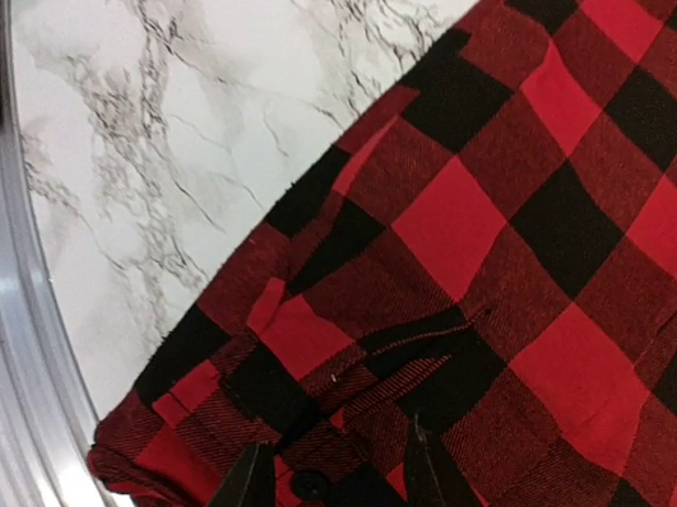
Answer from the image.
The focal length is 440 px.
Prompt: Pixel (569, 36) vs pixel (77, 3): is the first one farther from the camera? Write 1 for yes and 0 for no.
Response: 0

Prompt: Estimate the real-world distance between pixel (348, 392) and pixel (26, 54). (Unit: cm) Leave out the unit.
Response: 27

Prompt: Could you estimate how far pixel (565, 82) is from the camera? (Unit: cm) Leave out the unit.
Response: 16

Prompt: In this picture, how far from the camera is pixel (348, 392)? (Unit: cm) Leave out the unit.
Response: 14

Prompt: Distance of pixel (26, 54) from the lens? (Unit: cm) Leave out the unit.
Response: 21

Prompt: Can you tell how much farther the camera is from pixel (125, 210) than from pixel (547, 436)? (Unit: cm) Leave out the unit.
Response: 5

Prompt: How far off is pixel (547, 436) from pixel (565, 82)? (Unit: cm) Leave out the unit.
Response: 14

